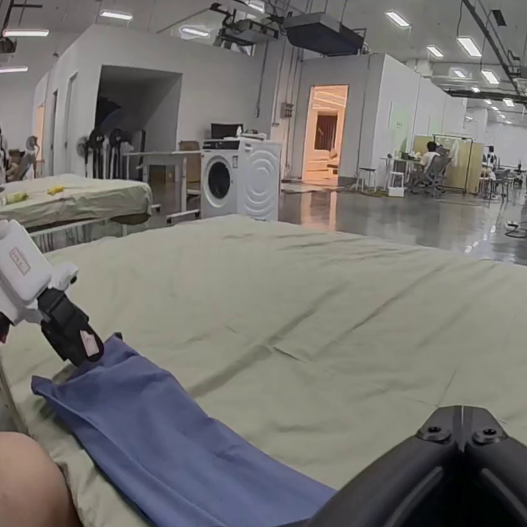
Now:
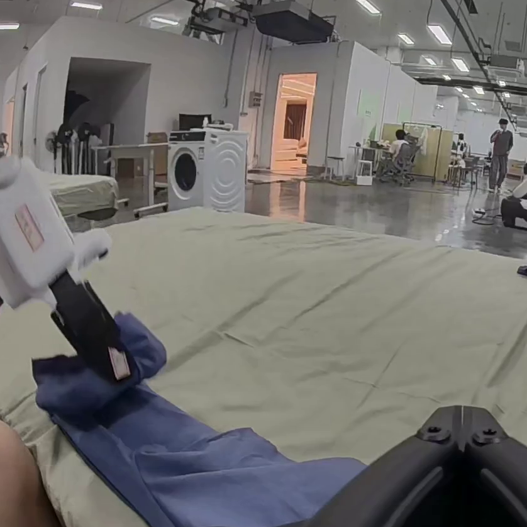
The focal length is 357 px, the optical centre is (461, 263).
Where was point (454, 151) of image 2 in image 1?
[484, 163]
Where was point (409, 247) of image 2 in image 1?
[452, 260]
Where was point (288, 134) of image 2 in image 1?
[320, 145]
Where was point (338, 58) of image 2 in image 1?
[368, 70]
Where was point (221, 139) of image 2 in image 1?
[255, 148]
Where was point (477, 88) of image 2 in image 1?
[506, 101]
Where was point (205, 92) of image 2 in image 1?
[237, 102]
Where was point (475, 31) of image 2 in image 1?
[504, 44]
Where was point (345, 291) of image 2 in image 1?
[395, 305]
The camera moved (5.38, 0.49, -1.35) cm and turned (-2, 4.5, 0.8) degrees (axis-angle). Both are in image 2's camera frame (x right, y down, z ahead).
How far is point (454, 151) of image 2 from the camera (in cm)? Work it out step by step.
In image 1: (484, 163)
Lens distortion: small
Without the rotation = (484, 163) rotated by (2, -4.5, -0.8) degrees = (455, 149)
Parallax in y = 149 - 151 = -2 px, too small to triangulate
Estimated depth ~ 722.9 cm
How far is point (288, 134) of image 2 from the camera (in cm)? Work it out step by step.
In image 1: (320, 145)
Lens distortion: too large to triangulate
Estimated depth ~ 688.8 cm
